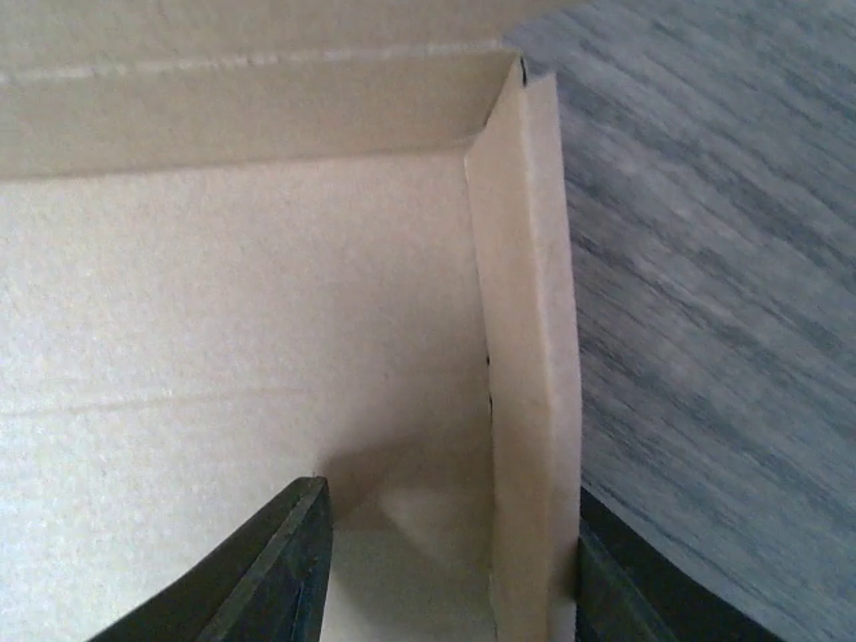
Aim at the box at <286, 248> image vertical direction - up
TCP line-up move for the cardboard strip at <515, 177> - right by 0.011 meters, up by 0.059 meters
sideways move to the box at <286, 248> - left by 0.027 meters
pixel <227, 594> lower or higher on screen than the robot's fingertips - lower
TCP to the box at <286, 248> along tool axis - 0.019 meters
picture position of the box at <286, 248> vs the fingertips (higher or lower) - higher
